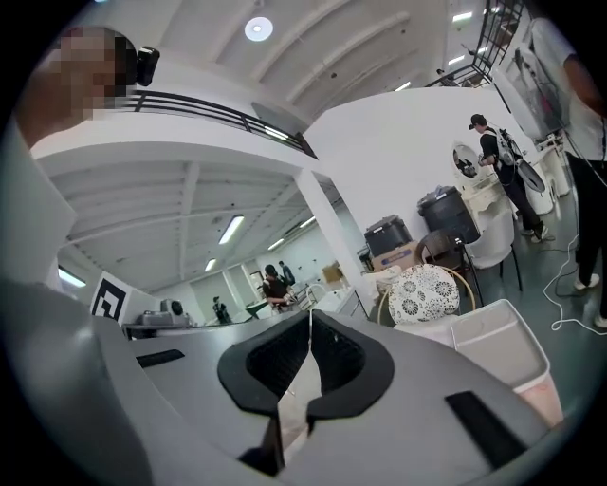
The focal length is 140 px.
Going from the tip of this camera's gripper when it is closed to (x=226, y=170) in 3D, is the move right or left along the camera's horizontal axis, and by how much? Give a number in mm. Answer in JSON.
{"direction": "left", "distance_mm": 1057}

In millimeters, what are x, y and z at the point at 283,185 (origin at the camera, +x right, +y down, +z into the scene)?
(-487, -1105, 2703)

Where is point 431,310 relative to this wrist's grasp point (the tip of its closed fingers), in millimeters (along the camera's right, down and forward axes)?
(663, 317, 471)

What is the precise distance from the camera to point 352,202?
102.83 inches

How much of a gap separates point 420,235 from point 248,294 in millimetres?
5381

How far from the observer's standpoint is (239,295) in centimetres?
465.9

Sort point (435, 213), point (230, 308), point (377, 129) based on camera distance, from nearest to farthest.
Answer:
point (435, 213) → point (377, 129) → point (230, 308)

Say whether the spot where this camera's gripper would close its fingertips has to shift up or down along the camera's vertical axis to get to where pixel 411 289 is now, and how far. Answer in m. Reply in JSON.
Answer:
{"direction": "down", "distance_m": 0.232}

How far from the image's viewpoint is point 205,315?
3954 millimetres

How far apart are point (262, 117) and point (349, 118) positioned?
2525 mm

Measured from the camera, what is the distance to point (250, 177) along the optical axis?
2008mm

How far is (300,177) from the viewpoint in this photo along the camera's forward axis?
2.11 metres

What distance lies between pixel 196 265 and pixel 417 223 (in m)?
5.72

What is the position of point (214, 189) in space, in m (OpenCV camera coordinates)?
(-1.337, -0.749, 1.784)

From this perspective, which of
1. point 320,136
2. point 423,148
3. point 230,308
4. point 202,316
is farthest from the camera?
point 230,308

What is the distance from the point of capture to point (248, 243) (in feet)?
14.93

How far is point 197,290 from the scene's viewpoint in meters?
4.10

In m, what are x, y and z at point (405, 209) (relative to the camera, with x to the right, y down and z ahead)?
(1.621, -0.534, 2.082)

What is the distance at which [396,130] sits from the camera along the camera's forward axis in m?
1.83

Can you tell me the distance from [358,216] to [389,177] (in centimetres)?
87.9

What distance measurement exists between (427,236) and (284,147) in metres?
2.24

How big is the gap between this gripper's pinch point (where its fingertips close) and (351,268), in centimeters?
195.0

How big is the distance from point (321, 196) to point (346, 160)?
1101 millimetres

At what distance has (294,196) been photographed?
3470mm

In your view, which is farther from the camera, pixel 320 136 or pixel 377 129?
pixel 320 136

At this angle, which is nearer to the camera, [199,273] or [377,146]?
[377,146]

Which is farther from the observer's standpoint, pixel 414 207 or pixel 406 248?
pixel 414 207
